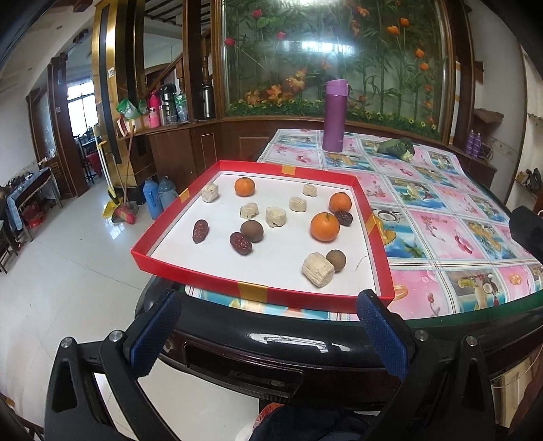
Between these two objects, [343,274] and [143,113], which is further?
[143,113]

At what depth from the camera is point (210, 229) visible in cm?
25.8

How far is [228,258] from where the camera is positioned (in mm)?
220

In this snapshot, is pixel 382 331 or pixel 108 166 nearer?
pixel 382 331

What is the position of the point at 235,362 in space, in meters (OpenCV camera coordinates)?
(-0.028, 0.110, 0.147)

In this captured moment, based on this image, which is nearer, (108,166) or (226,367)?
(226,367)

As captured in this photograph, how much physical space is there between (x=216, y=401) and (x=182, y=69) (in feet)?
7.151

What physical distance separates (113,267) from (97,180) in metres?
2.741

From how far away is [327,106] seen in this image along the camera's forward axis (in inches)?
19.84

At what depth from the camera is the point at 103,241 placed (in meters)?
1.445

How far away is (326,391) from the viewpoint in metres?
0.127

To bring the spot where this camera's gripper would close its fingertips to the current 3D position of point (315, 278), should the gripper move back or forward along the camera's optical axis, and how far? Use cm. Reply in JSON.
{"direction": "forward", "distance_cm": 5.6}

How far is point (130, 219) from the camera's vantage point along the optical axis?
1.611 meters

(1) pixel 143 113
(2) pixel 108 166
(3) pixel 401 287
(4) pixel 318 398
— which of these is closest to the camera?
(4) pixel 318 398

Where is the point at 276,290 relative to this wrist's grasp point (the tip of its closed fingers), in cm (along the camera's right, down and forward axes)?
(0.6, 1.4, 3.1)

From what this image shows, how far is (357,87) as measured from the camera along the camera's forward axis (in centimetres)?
115.1

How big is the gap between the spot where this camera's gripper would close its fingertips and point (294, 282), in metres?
0.074

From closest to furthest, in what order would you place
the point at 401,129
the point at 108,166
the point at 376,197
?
1. the point at 376,197
2. the point at 401,129
3. the point at 108,166

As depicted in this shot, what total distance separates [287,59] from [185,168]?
114.6cm

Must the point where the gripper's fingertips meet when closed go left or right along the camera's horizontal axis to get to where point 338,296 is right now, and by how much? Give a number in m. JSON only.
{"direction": "right", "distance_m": 0.056}

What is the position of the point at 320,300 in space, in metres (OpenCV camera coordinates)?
(0.042, 0.058, 0.162)

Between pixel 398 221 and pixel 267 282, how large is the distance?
0.237 metres

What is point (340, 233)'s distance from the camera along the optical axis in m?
0.261

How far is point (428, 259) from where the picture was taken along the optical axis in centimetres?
21.9

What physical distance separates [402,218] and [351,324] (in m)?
0.219

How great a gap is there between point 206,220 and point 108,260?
5.114 feet

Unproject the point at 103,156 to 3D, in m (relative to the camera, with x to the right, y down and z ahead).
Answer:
(-1.686, -0.742, 1.540)
